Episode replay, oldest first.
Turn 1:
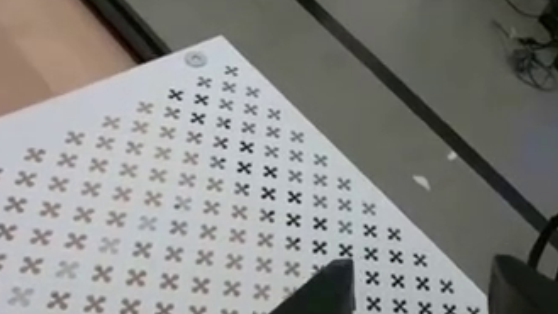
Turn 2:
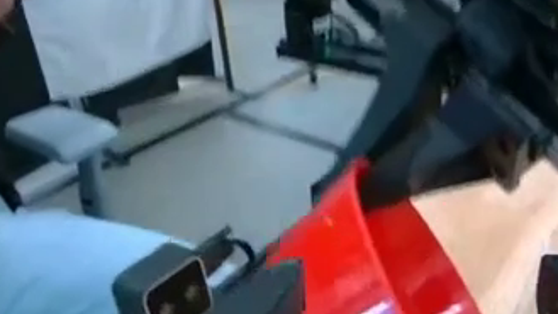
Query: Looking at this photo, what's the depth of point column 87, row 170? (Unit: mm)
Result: 978 millimeters
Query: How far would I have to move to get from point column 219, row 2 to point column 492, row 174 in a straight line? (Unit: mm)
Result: 2421 millimeters
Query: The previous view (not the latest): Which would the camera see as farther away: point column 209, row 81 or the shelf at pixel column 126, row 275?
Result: point column 209, row 81
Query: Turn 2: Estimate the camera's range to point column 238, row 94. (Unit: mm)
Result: 2595 millimeters
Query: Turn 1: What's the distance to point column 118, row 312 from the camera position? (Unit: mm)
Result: 193 millimeters
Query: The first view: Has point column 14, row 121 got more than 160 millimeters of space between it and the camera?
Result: yep
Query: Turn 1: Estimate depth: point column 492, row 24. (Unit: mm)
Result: 2188 millimeters
